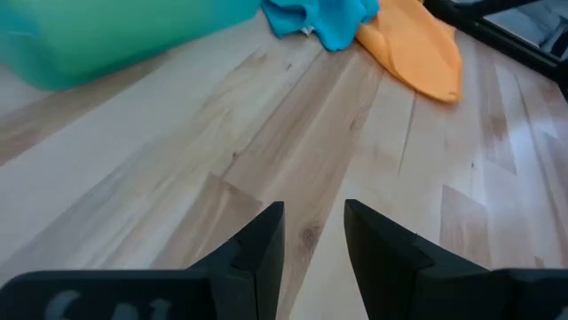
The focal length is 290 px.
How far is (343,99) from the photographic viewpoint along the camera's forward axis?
29.1cm

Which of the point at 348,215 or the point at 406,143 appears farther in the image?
the point at 406,143

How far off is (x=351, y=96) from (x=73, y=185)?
0.246m

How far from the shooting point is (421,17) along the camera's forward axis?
48.2 centimetres

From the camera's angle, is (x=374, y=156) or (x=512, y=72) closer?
(x=374, y=156)

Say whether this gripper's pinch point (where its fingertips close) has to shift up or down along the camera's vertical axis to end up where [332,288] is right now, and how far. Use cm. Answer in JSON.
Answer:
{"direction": "down", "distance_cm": 5.6}

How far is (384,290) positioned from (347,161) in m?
0.173

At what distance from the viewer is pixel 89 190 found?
159 millimetres

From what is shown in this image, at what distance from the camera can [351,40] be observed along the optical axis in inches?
13.81

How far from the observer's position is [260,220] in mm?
86

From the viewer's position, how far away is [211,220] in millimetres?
172

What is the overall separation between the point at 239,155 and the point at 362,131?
4.90 inches

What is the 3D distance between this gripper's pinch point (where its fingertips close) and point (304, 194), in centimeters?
9.6

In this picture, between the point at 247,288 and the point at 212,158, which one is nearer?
the point at 247,288

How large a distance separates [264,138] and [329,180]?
6.0 centimetres

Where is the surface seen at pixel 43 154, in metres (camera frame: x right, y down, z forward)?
(-0.139, -0.005, 0.163)

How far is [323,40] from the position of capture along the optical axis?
0.341 meters

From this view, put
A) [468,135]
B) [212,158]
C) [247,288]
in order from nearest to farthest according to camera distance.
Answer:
[247,288], [212,158], [468,135]

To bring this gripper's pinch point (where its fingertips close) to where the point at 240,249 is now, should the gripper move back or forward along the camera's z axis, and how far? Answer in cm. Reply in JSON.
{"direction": "back", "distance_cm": 4.2}

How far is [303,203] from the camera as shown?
0.201 meters

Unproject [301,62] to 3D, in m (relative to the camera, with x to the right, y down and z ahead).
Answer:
(0.016, -0.107, 0.306)

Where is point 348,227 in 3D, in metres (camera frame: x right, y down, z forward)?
(0.021, 0.022, 0.100)

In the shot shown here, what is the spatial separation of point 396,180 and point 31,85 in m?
0.275

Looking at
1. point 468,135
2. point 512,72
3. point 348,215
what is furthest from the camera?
point 512,72

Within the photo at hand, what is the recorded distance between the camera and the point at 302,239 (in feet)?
0.604

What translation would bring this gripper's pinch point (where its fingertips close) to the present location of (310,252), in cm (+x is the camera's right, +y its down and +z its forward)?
(0.5, 3.7, 7.1)

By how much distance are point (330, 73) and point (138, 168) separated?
21.8 centimetres
